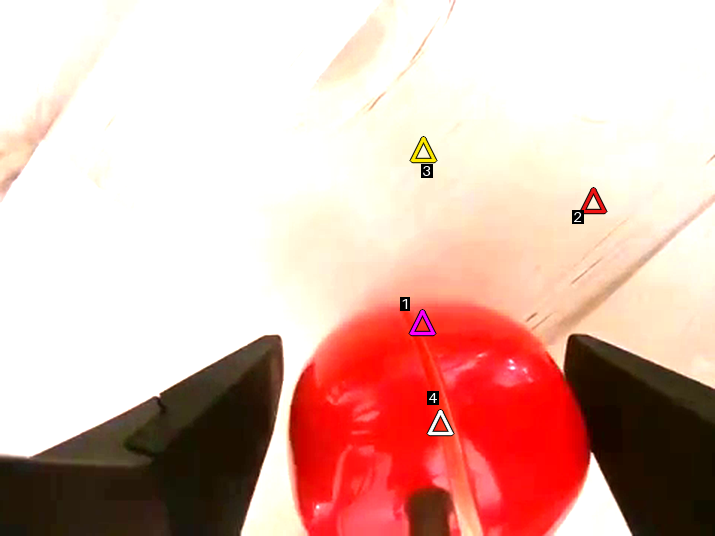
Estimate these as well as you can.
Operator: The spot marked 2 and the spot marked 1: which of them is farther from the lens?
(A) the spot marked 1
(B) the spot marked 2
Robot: B
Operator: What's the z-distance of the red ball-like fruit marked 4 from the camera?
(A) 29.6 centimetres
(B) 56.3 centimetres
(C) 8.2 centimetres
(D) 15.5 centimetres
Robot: C
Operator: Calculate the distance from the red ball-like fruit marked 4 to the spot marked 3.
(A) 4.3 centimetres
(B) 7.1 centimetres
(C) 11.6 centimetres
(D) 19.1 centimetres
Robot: B
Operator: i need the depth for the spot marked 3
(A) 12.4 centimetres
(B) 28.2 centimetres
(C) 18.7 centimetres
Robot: A
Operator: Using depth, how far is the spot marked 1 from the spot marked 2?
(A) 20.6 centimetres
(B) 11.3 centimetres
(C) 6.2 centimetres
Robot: C
